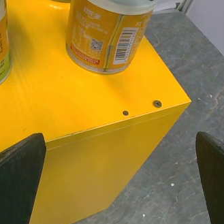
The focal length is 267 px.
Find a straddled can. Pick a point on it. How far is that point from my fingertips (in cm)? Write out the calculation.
Where the fingertips would meet: pixel (119, 137), depth: about 14.9 cm
Straddled can: pixel (102, 29), depth: about 20.2 cm
Ahead = object depth - fingertip depth = 20.2 - 14.9 = 5.3 cm
Right of the fingertips: about -1.4 cm
Down from the fingertips: about -7.5 cm
Straight-line distance = sqrt(ahead^2 + right^2 + down^2) = sqrt(5.3^2 + (-1.4)^2 + (-7.5)^2) = 9.3 cm
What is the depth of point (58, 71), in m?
0.224
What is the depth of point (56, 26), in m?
0.257
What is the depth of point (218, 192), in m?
0.112
